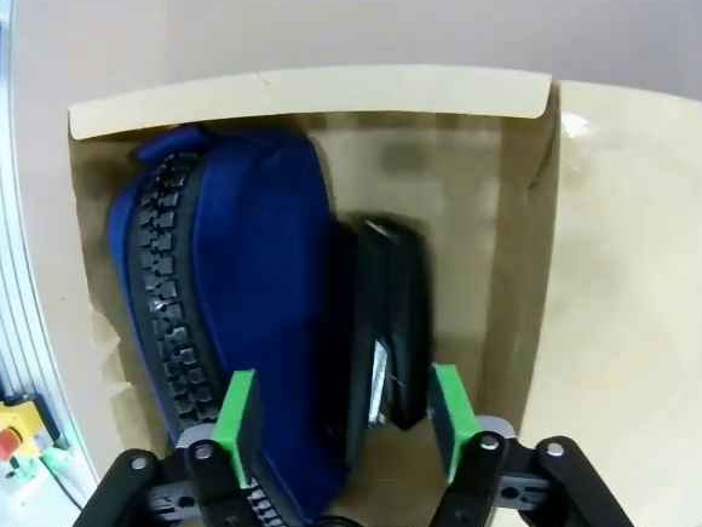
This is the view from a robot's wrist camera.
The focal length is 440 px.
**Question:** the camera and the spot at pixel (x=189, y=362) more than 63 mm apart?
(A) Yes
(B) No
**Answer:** A

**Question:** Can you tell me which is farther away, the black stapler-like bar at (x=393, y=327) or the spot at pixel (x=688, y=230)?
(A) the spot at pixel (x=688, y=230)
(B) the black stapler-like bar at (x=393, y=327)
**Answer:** B

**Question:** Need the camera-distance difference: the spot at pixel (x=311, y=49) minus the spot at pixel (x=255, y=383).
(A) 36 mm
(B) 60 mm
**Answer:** B

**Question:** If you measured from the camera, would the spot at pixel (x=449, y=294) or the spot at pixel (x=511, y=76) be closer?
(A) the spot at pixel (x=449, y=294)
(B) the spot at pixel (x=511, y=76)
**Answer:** B

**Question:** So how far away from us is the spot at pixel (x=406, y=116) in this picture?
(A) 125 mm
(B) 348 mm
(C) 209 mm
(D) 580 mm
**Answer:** C

